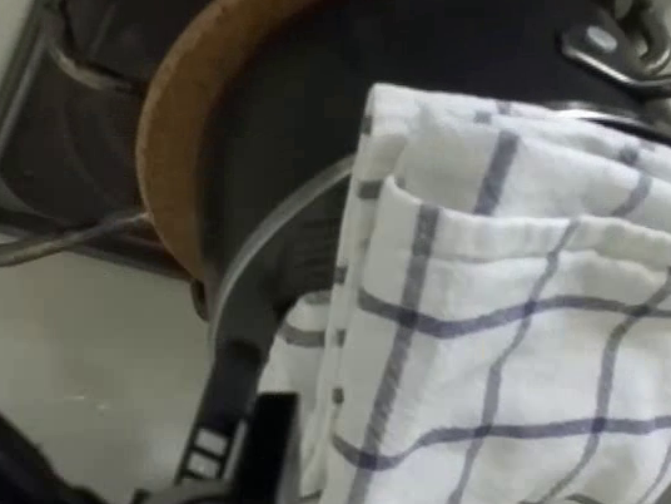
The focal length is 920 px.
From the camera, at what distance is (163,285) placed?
0.458 meters

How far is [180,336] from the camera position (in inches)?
19.06

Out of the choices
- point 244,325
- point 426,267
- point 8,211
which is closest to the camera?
point 426,267

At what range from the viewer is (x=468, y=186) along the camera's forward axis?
20.0 centimetres

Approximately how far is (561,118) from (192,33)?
151 millimetres

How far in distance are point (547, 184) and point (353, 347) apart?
58mm

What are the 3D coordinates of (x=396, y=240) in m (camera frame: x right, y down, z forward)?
(0.013, -0.002, 0.203)

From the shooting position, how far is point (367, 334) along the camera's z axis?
214 mm

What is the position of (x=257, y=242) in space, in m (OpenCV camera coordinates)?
(-0.022, -0.002, 0.262)

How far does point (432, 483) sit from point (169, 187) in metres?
0.164

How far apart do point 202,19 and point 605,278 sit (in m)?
0.165

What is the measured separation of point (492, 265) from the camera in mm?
205

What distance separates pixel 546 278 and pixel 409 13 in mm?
101

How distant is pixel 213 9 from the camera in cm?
31.1

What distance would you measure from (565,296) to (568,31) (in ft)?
0.263

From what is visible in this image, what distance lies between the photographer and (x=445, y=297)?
0.671 feet

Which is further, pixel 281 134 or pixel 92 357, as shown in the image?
pixel 92 357

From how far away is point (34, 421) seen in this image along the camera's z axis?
1.606 feet

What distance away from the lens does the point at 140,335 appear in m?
0.476

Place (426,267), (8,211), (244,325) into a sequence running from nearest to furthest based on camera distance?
1. (426,267)
2. (244,325)
3. (8,211)

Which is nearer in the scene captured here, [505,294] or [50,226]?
[505,294]

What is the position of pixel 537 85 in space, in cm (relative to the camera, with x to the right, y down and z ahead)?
(5.2, -4.3, 24.0)

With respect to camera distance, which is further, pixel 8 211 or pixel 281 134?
pixel 8 211
